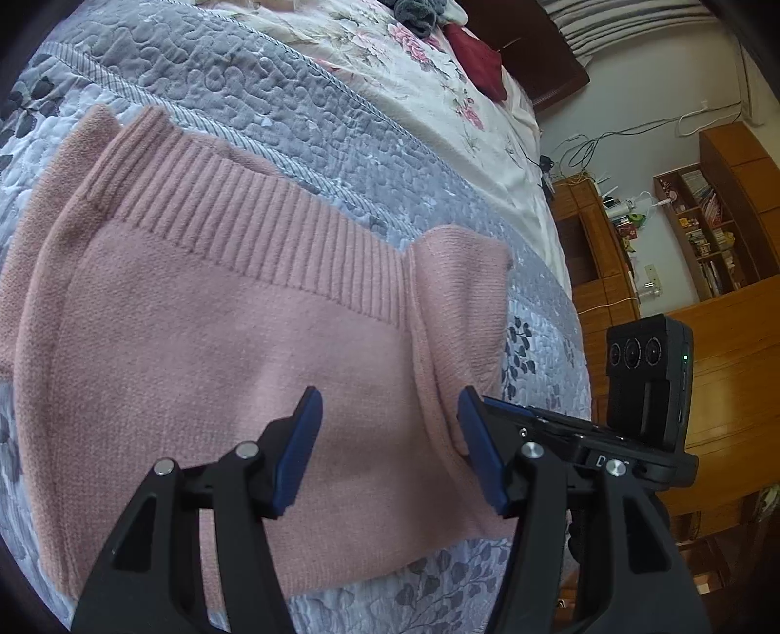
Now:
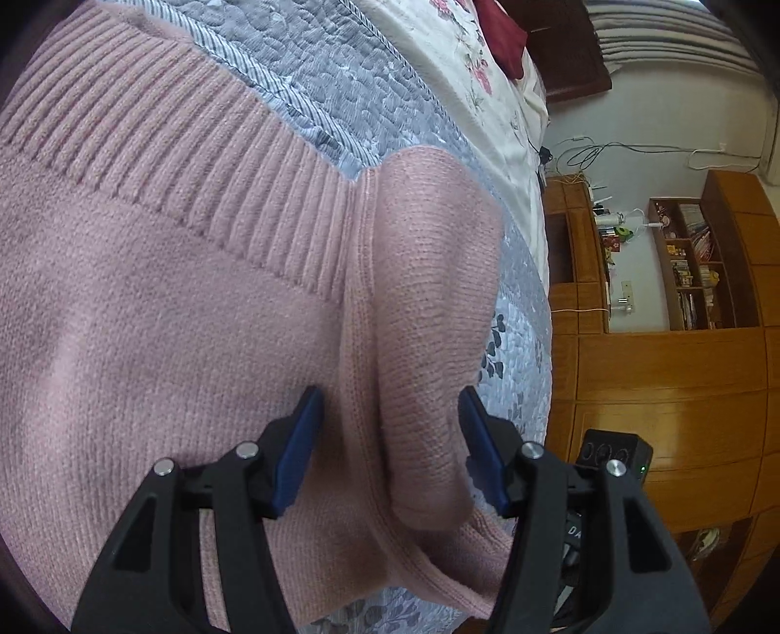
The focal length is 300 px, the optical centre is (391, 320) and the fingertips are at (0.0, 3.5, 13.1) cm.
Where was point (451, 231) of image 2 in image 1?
[463, 282]
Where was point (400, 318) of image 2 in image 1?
[443, 339]
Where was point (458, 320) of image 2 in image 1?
[473, 332]
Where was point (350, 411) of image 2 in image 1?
[426, 403]
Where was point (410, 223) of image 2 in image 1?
[439, 284]
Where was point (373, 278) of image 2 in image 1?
[425, 316]
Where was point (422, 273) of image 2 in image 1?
[450, 313]
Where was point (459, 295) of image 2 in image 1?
[473, 317]
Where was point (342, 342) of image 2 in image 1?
[414, 357]
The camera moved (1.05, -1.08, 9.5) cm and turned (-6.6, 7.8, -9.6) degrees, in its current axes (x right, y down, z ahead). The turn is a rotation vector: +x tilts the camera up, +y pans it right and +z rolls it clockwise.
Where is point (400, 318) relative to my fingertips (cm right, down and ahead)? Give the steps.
Match in image 1: (443, 339)
Lens distortion: small
Corrected for the turn = (443, 339) rotated by (6.6, -7.8, 9.6) degrees = (401, 309)
Parallax in y = 309 - 318 = -9 px, too small to triangulate
Estimated depth ≈ 11.1 cm
Right of the camera = (x - centre x) × depth / focal length = (400 - 391) × 11.1 / 300 = 0.3 cm
Down from the camera = (y - centre y) × depth / focal length = (318 - 320) × 11.1 / 300 = -0.1 cm
From the fingertips = (right, down, depth) - fingertips = (0.3, -0.1, 11.1) - (0.0, 3.5, 13.1) = (0.3, -3.6, -2.0) cm
Would the fingertips close on that exact spot? no
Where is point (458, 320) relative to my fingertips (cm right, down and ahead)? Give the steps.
Match in image 1: (473, 332)
Lens distortion: too large to triangulate
Estimated depth ≈ 12.5 cm
Right of the camera = (x - centre x) × depth / focal length = (458 - 391) × 12.5 / 300 = 2.8 cm
Down from the camera = (y - centre y) × depth / focal length = (320 - 320) × 12.5 / 300 = 0.0 cm
From the fingertips = (right, down, depth) - fingertips = (2.8, 0.0, 12.5) - (0.0, 3.5, 13.1) = (2.8, -3.5, -0.6) cm
Would the fingertips close on that exact spot? no
